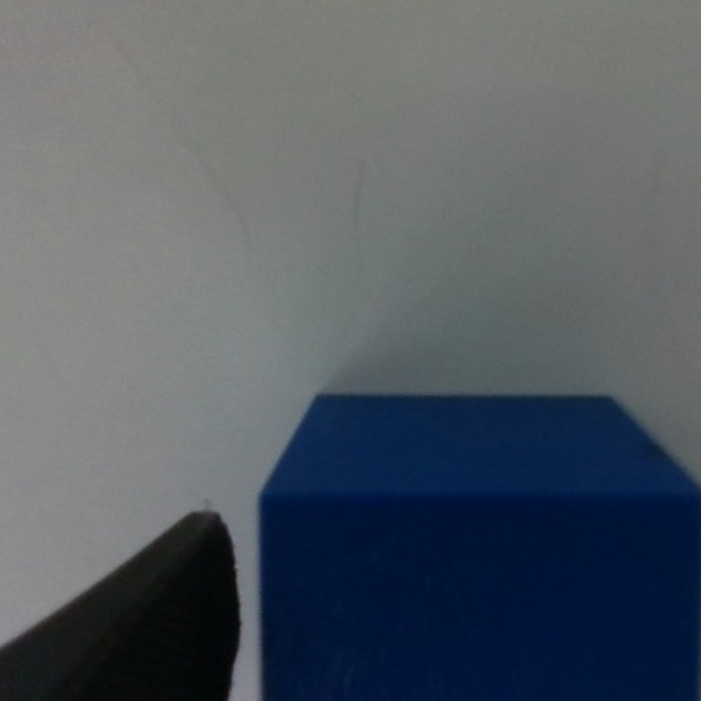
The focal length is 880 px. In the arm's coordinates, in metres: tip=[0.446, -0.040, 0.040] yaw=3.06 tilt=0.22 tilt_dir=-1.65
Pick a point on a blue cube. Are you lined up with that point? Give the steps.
Blue cube: pixel (485, 555)
Spot straight below the gripper: (505, 583)
Error right in the picture ≈ -0.003 m
Error up in the picture ≈ 0.013 m
Picture right, in the arm's axes = (cos(yaw), sin(yaw)) = (cos(3.06), sin(3.06)) = (-0.997, 0.082)
Picture up, in the arm's axes = (-sin(yaw), cos(yaw)) = (-0.082, -0.997)
Move = error right · picture right + error up · picture up = -0.003 · (-0.997, 0.082) + 0.013 · (-0.082, -0.997) = (0.002, -0.013) m
Target = tip + move = (0.446, -0.040) + (0.002, -0.013) = (0.448, -0.053) m
Distance to move = √(0.002² + (-0.013)²) = 0.013 m
Lined up (within 0.02 m)? 0.013 < 0.02, so yes
